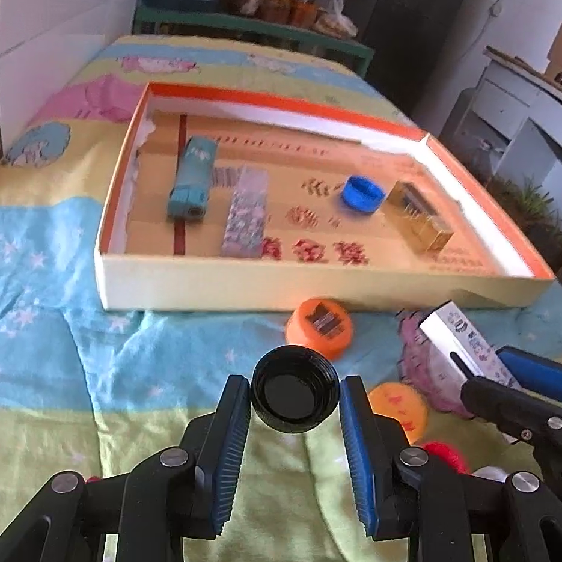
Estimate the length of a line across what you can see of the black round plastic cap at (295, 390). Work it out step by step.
Physical size ≈ 3.1 cm
Edges: (295, 345), (295, 433)
Apparent size = 433 - 345 = 88 px
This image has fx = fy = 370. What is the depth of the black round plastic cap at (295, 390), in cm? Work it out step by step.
Distance = focal length × physical size / apparent size = 370 × 3.1 / 88 = 13.0 cm
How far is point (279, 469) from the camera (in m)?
0.13
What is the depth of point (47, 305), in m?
0.14
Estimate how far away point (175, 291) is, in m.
0.15
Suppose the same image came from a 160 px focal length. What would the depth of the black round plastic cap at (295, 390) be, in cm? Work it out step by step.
Distance = focal length × physical size / apparent size = 160 × 3.1 / 88 = 5.6 cm
